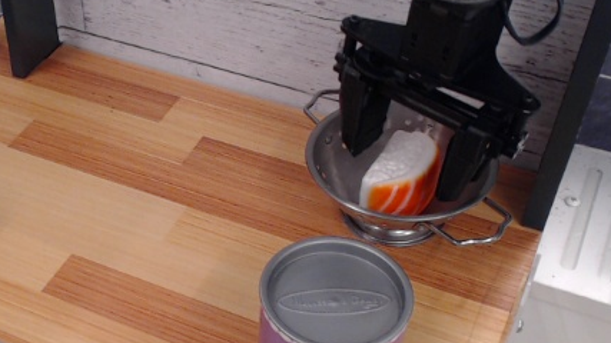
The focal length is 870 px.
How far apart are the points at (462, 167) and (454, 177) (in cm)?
0.9
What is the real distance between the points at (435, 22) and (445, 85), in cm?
3.0
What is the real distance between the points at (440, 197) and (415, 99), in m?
0.051
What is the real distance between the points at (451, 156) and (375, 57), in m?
0.061
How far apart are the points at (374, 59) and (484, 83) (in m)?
0.056
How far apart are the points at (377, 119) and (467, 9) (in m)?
0.102
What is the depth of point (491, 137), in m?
0.397
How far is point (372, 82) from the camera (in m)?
0.427
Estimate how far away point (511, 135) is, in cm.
39.5
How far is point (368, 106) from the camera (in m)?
0.439
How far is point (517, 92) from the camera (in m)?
0.389
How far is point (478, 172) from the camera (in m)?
0.435
